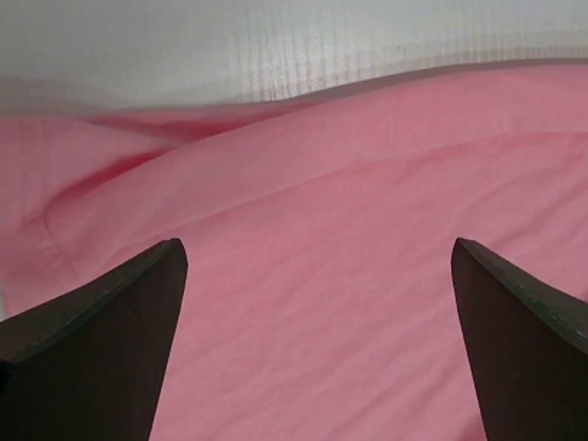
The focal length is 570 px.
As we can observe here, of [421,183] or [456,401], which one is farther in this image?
[456,401]

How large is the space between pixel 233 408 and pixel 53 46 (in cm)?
17.9

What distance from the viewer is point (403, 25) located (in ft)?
0.775

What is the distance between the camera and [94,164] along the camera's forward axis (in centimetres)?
22.0

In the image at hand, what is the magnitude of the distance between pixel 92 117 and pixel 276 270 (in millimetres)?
102

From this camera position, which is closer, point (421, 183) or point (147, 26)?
point (147, 26)

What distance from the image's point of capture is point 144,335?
12.1 centimetres

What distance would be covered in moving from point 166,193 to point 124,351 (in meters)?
0.129

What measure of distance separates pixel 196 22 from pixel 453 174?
138 mm

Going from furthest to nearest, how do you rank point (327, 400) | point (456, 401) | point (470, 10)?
point (456, 401) > point (327, 400) > point (470, 10)

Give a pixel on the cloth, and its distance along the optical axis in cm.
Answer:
[363,191], 25.8 cm

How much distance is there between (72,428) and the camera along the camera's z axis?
0.089 m

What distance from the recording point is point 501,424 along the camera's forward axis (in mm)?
112

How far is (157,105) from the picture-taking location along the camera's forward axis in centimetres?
22.1

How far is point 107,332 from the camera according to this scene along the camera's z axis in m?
0.101

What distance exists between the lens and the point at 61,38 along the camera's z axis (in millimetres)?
203

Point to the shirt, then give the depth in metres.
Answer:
(319, 250), 0.262 metres

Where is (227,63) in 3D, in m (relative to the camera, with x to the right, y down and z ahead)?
(-0.026, -0.062, 0.222)

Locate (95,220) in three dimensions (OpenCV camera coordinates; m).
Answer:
(-0.079, 0.000, 0.228)
